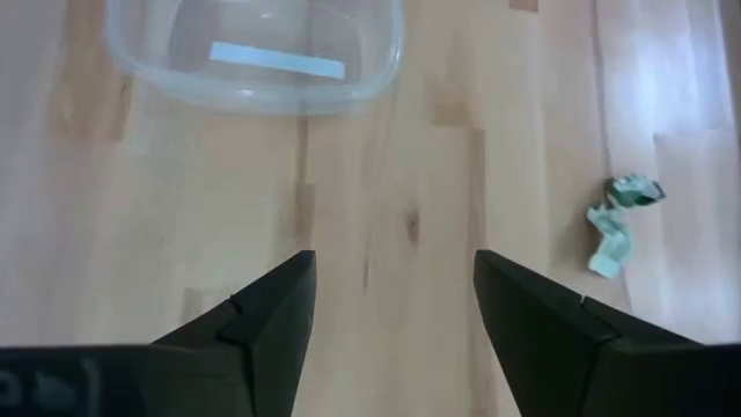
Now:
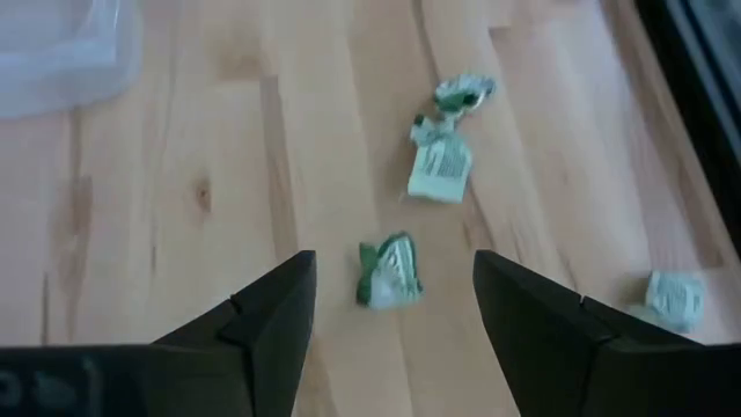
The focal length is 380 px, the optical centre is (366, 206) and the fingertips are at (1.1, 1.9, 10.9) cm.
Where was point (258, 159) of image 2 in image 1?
[461, 203]
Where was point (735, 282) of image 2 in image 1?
out of view
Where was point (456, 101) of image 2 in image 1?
[631, 197]
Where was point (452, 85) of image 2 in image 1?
[629, 182]
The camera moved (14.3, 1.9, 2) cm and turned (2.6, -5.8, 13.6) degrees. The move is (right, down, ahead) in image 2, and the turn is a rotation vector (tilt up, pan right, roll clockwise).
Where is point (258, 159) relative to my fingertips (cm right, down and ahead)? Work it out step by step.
In image 1: (461, 203)
Lens distortion: small
With the camera's turn undone = (461, 203) rotated by (-2.6, 5.8, -13.6) degrees = (501, 193)
Shift in x = 501 − 258 = 243 px
Pixels from centre = 501 − 366 = 135 px
Depth = (focal length × move right − pixels from centre × move ahead) ÷ shift = (380 × 14.3 − 135 × 2) ÷ 243 = (5434 − 270) ÷ 243 = 5164 ÷ 243 = 21.3 cm
Right of the camera = (x − centre x) × depth ÷ focal length = (258 − 366) × 21.3 ÷ 380 = -6.1 cm
Down from the camera = (y − centre y) × depth ÷ focal length = (159 − 206) × 21.3 ÷ 380 = -2.6 cm
Offset = (right, down, depth) − fingertips = (-6.1, -2.6, 21.3) − (1.1, 1.9, 10.9) = (-7.2, -4.5, 10.4) cm
Between the fingers? no
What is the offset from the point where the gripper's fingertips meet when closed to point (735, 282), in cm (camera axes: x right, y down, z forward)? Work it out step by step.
In image 1: out of view, so can't triangulate
Estimated depth ≈ 19.6 cm
Right of the camera ≈ 19.3 cm
Down from the camera ≈ 3.9 cm
Offset = (right, down, depth) − fingertips = (19.3, 3.9, 19.6) − (1.1, 1.9, 10.9) = (18.2, 2.0, 8.7) cm
Between the fingers? no
